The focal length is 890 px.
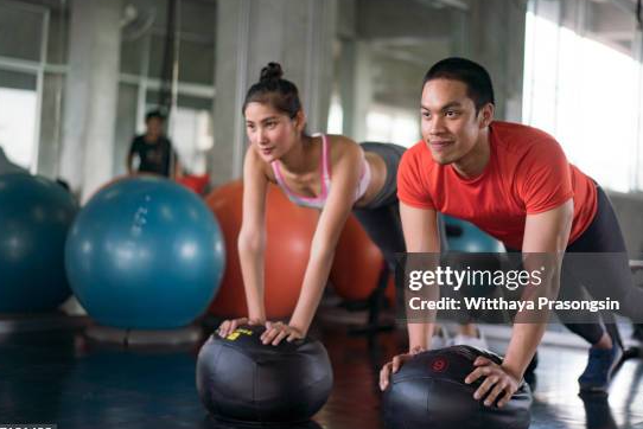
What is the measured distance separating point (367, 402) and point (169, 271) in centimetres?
154

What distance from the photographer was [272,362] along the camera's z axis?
267 centimetres

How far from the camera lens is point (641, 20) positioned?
4858 millimetres

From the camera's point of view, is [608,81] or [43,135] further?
[43,135]

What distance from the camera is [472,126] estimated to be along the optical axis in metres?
2.28

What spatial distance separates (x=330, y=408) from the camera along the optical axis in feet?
10.0

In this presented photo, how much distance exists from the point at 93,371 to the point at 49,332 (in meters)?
1.36

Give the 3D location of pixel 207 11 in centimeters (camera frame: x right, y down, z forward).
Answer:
(-86, -154, 670)

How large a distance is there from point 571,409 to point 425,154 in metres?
1.25

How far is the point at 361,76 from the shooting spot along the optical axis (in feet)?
24.7

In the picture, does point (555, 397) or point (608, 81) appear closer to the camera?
point (555, 397)

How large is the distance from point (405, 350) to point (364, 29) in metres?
3.42

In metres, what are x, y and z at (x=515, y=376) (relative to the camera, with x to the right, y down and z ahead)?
(0.49, 0.41, 2.26)

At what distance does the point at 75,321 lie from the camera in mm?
5163

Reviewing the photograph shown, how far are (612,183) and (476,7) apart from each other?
1640 mm

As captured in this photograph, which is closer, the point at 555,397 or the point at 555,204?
the point at 555,204

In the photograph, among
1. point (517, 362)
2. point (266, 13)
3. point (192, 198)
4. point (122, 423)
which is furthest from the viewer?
point (266, 13)

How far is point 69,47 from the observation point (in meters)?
7.05

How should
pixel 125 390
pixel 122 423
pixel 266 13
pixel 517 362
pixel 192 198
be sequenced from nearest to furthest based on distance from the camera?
pixel 517 362 → pixel 122 423 → pixel 125 390 → pixel 192 198 → pixel 266 13

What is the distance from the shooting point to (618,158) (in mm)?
4932

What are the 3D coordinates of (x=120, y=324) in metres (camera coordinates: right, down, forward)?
(-1.03, 0.56, 4.54)

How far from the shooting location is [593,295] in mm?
3193

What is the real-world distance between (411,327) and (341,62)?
4.97m
